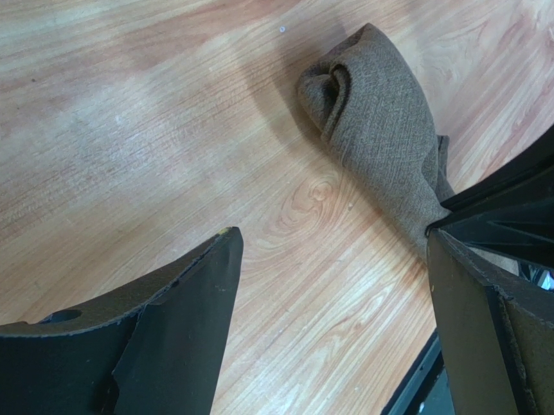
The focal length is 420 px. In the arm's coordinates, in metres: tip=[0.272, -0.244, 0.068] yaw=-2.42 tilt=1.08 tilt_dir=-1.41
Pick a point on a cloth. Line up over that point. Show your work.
Cloth: at (363, 102)
Where the gripper would land: (239, 224)
Gap right in the picture ≈ 0.058 m
Gap up in the picture ≈ 0.061 m
Picture right, in the arm's axes = (cos(yaw), sin(yaw)) = (cos(-2.42), sin(-2.42)) = (-0.751, -0.661)
Picture up, in the arm's axes = (-sin(yaw), cos(yaw)) = (0.661, -0.751)
Move = gap right × picture right + gap up × picture up = 0.058 × (-0.751, -0.661) + 0.061 × (0.661, -0.751) = (-0.003, -0.084) m
Target = tip + move = (0.272, -0.244) + (-0.003, -0.084) = (0.269, -0.328) m
Distance to move = √((-0.003)² + (-0.084)²) = 0.084 m
Lined up before the move (within 0.02 m)? 0.084 ≥ 0.02, so no
